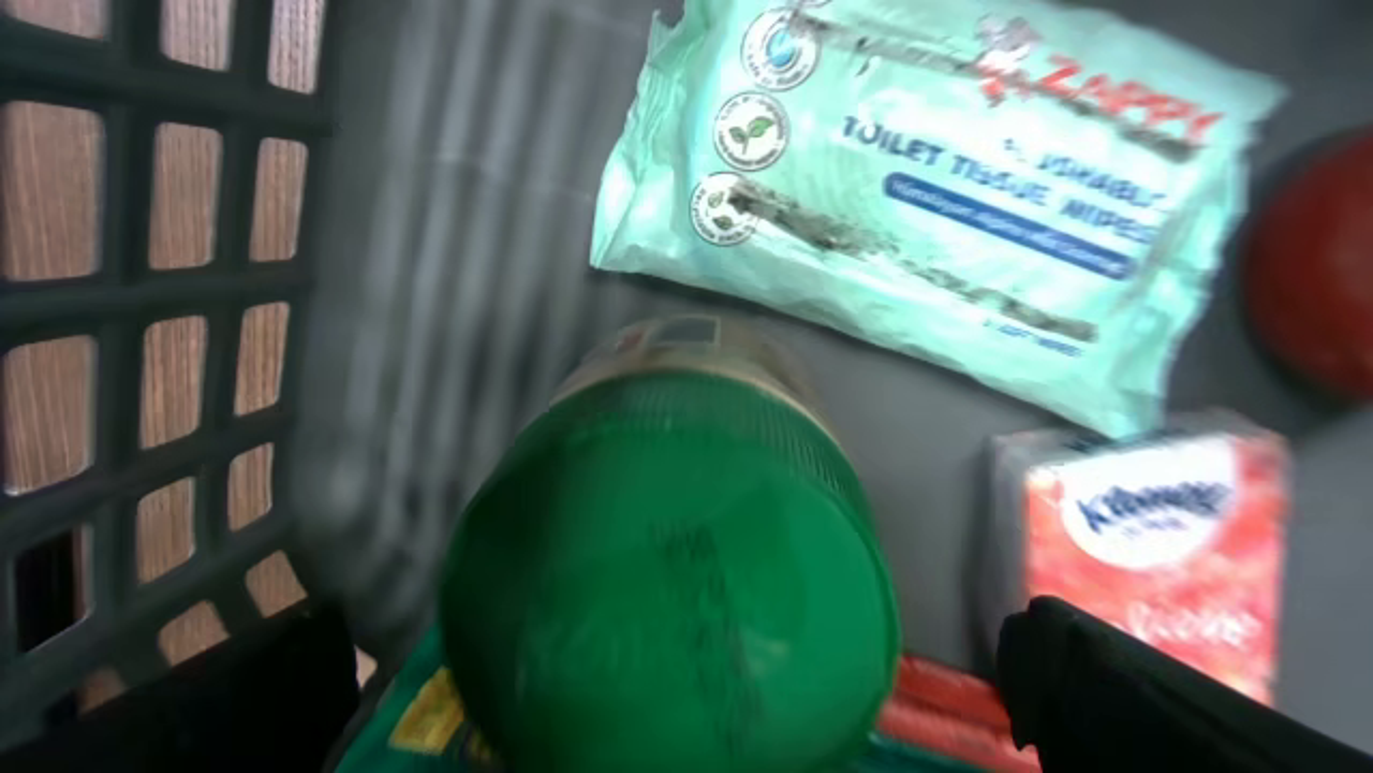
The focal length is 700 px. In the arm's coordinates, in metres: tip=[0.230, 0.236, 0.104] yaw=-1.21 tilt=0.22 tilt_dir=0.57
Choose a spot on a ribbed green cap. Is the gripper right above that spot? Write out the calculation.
Ribbed green cap: at (670, 604)
Spot straight below the gripper: (682, 634)
Gap right in the image ≈ -0.001 m
Gap up in the image ≈ 0.006 m
Image right, in the arm's axes = (cos(yaw), sin(yaw)) = (cos(-1.21), sin(-1.21)) = (0.353, -0.936)
Image up, in the arm's axes = (-sin(yaw), cos(yaw)) = (0.936, 0.353)
Move = gap right · image right + gap up · image up = -0.001 · (0.353, -0.936) + 0.006 · (0.936, 0.353) = (0.005, 0.003) m
Goal = tip + move = (0.230, 0.236) + (0.005, 0.003) = (0.235, 0.239) m
Length of the move = √(0.005² + 0.003²) = 0.006 m
Lined up (within 0.02 m)? 0.006 < 0.02, so yes
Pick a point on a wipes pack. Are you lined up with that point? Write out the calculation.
Wipes pack: at (932, 170)
Spot straight below the gripper: (682, 634)
Gap right in the image ≈ 0.042 m
Gap up in the image ≈ 0.064 m
Image right, in the arm's axes = (cos(yaw), sin(yaw)) = (cos(-1.21), sin(-1.21)) = (0.353, -0.936)
Image up, in the arm's axes = (-sin(yaw), cos(yaw)) = (0.936, 0.353)
Move = gap right · image right + gap up · image up = 0.042 · (0.353, -0.936) + 0.064 · (0.936, 0.353) = (0.075, -0.017) m
Goal = tip + move = (0.230, 0.236) + (0.075, -0.017) = (0.305, 0.219) m
Length of the move = √(0.075² + (-0.017)²) = 0.077 m
Lined up (within 0.02 m)? 0.077 ≥ 0.02, so no
